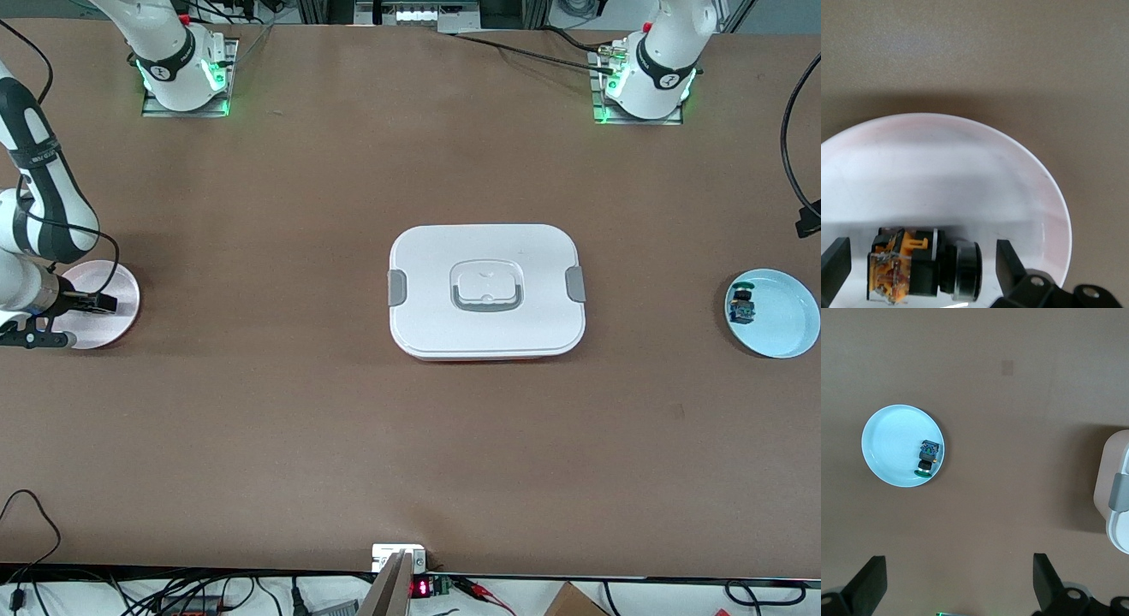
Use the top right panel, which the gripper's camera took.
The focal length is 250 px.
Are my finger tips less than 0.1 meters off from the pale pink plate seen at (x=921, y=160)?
Yes
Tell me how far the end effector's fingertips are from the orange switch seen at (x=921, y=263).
Around 0.024 meters
